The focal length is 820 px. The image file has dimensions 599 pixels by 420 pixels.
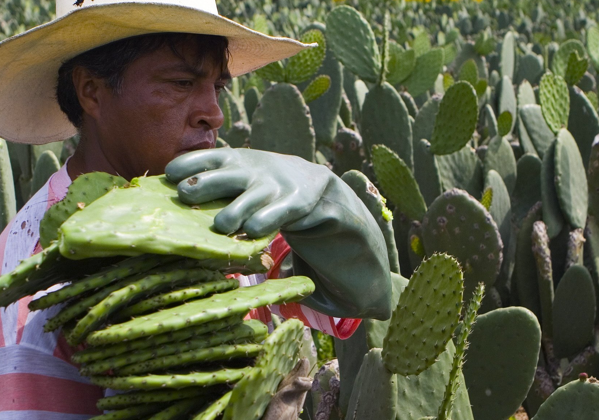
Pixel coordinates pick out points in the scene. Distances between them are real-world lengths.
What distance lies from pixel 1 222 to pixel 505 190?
1.87 metres

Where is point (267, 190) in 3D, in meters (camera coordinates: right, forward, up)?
(-0.04, 1.10, 0.03)

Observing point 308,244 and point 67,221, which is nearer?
point 67,221

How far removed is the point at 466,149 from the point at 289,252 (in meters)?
1.91

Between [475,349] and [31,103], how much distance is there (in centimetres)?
128

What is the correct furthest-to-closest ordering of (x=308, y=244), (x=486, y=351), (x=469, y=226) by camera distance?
(x=469, y=226) → (x=486, y=351) → (x=308, y=244)

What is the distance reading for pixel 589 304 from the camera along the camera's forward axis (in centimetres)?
281

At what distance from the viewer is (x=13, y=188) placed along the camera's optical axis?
2980mm

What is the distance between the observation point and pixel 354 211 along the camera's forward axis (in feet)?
4.26

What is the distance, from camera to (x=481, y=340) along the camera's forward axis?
2179 mm

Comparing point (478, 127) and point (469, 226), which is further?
point (478, 127)

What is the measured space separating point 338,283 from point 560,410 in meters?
0.73

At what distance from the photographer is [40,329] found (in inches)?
42.7

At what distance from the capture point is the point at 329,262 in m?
1.32

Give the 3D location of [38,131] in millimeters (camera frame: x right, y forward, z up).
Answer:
(-523, 1684, 156)

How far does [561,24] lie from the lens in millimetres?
10443

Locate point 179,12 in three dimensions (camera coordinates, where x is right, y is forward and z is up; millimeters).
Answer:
(-188, 1322, 311)

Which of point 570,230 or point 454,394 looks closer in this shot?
point 454,394

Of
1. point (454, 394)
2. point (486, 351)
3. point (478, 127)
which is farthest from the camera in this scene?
point (478, 127)

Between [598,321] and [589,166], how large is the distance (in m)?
0.60

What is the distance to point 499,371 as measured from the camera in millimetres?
2159

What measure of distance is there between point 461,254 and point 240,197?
183cm

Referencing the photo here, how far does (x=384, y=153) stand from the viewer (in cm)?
293
